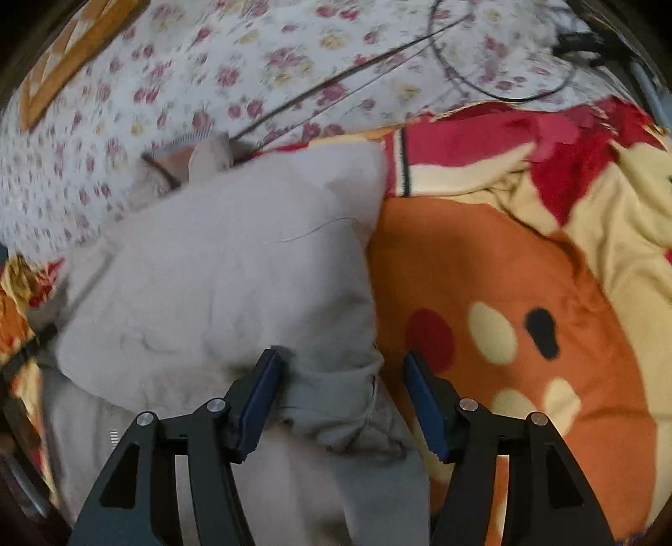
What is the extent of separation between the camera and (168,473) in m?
0.05

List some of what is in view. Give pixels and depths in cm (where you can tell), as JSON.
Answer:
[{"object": "collar", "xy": [181, 156], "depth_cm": 22.3}, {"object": "orange blanket", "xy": [525, 273], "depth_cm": 14.0}, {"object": "black cable", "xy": [514, 100]}, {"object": "sheet", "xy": [168, 84]}]

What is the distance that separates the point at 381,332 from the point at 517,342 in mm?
79

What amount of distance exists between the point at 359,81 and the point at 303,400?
0.965ft

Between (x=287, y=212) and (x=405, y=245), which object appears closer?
(x=287, y=212)

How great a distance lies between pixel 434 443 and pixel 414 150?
215mm

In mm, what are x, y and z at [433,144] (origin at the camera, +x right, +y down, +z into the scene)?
(83, -127, 193)

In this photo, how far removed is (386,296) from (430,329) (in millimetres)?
31

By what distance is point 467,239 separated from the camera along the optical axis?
0.16 metres

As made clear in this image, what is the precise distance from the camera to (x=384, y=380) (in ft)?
0.39

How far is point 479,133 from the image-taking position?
17.7 cm

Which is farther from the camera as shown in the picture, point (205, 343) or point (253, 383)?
point (205, 343)

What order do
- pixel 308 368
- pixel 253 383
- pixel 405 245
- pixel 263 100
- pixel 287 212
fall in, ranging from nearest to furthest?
pixel 253 383 < pixel 308 368 < pixel 287 212 < pixel 405 245 < pixel 263 100

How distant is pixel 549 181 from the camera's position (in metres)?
0.14

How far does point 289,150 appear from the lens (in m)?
0.25

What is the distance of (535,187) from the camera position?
0.14 meters

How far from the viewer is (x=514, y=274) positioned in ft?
0.46

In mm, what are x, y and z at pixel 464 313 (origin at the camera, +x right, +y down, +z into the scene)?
(69, 14, 131)
